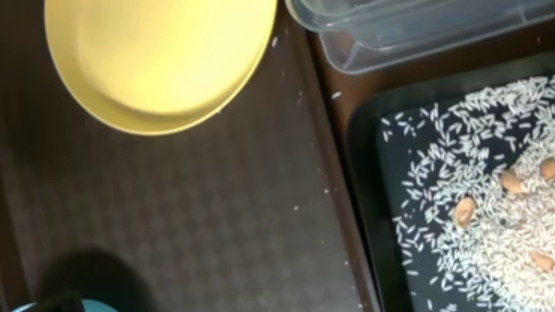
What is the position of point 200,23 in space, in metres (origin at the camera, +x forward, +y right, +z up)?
(0.350, -0.054, 0.094)

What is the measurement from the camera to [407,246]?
0.30 metres

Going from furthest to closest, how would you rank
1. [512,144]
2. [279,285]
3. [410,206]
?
1. [279,285]
2. [410,206]
3. [512,144]

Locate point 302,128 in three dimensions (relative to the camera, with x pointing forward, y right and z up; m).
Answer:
(0.325, 0.017, 0.018)

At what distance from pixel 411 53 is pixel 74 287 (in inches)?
12.26

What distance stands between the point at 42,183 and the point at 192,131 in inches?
5.62

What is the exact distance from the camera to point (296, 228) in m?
0.33

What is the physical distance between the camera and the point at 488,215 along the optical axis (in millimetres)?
283

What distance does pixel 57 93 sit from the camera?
400 millimetres

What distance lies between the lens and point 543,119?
10.63 inches

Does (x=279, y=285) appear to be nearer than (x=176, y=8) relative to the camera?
Yes

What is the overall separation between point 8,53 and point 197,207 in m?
0.21

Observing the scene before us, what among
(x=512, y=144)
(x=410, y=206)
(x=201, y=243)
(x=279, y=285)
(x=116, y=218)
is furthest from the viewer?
(x=116, y=218)

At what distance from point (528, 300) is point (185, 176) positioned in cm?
24.1

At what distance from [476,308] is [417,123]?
11.9 centimetres

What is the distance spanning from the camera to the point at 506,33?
0.901 ft

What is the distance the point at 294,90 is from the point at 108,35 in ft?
0.51

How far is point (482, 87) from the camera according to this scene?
28.2 centimetres

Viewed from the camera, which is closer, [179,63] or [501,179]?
[501,179]

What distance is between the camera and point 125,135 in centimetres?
37.7

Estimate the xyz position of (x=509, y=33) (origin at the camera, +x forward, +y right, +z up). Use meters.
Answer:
(0.274, 0.136, 0.072)

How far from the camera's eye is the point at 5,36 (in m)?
0.42

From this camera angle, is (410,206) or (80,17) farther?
(80,17)
